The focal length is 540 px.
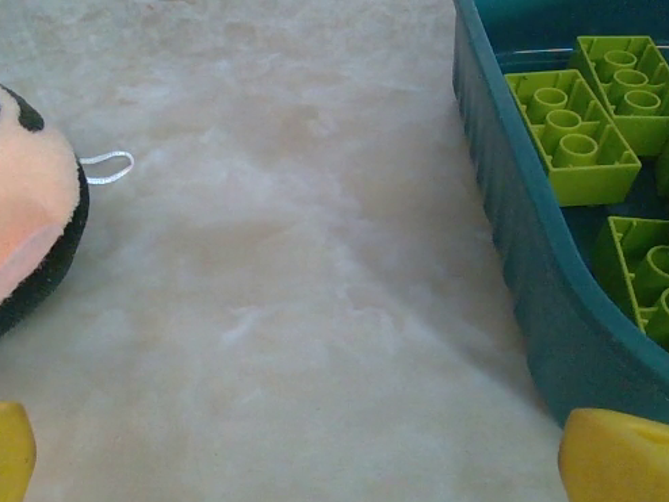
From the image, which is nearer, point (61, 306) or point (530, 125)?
point (61, 306)

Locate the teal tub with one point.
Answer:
[516,222]

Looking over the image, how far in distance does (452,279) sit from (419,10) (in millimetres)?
209

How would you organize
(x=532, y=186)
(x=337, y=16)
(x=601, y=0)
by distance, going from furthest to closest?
(x=337, y=16)
(x=601, y=0)
(x=532, y=186)

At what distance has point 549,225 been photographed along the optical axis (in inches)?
4.86

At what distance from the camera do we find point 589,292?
110 millimetres

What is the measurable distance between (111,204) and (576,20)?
9.43 inches

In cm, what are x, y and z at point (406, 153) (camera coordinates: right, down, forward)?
(3.2, -4.4, 24.2)

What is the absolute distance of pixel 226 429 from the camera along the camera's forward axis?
6.28 inches

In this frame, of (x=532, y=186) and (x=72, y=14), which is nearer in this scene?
(x=532, y=186)

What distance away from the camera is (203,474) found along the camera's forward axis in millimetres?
151

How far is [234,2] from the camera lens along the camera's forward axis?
0.349 m

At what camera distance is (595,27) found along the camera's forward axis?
0.890 feet

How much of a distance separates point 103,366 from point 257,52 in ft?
0.674

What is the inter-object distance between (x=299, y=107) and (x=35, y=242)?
0.157 m

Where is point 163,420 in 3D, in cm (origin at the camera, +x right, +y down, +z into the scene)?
(-5.3, 5.2, 16.1)

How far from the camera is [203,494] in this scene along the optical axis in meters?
0.147

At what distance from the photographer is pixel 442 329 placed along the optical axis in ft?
0.596
